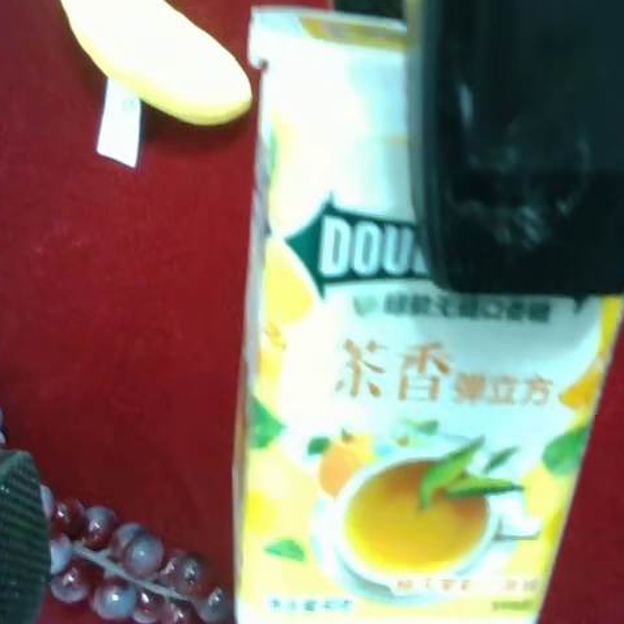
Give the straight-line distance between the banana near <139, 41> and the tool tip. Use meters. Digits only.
0.322
